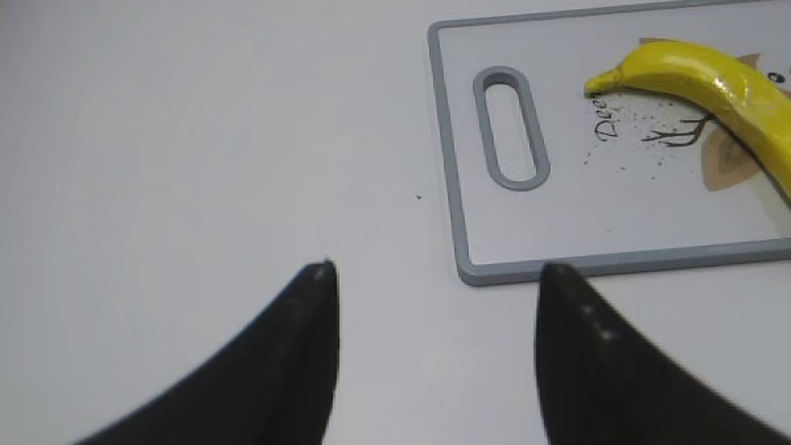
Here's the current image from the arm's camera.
<question>What left-right shift would put the TCP in line with the board at x=528, y=270?
(a) left 0.055 metres
(b) right 0.055 metres</question>
<answer>b</answer>
<question>How far in front of the end effector tip, along its axis, is the board at x=528, y=270?
(a) 0.317 metres
(b) 0.220 metres</question>
<answer>b</answer>
